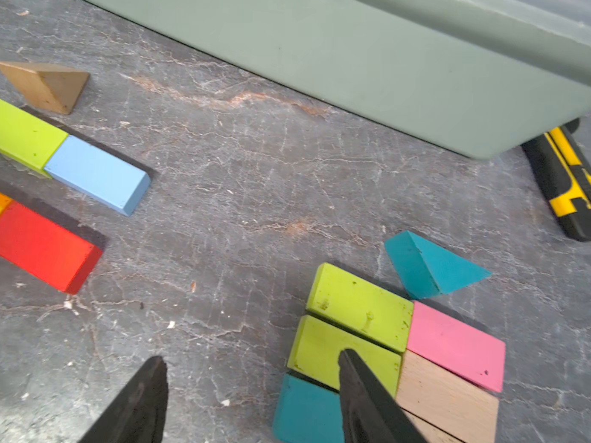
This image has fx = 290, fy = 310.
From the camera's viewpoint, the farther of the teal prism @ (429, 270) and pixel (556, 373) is pixel (556, 373).
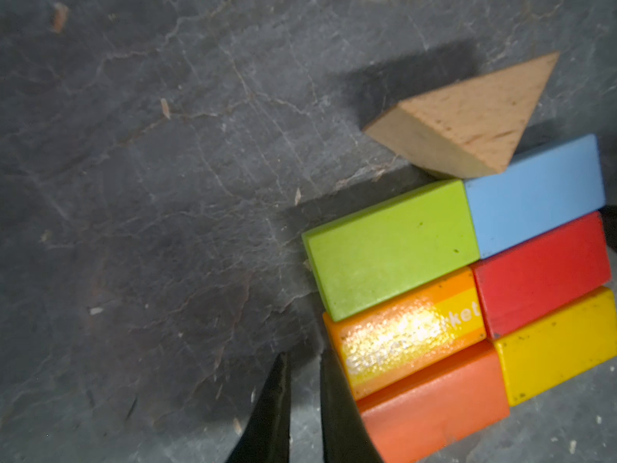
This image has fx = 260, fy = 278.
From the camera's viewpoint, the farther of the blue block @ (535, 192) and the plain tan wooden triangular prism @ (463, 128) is the blue block.
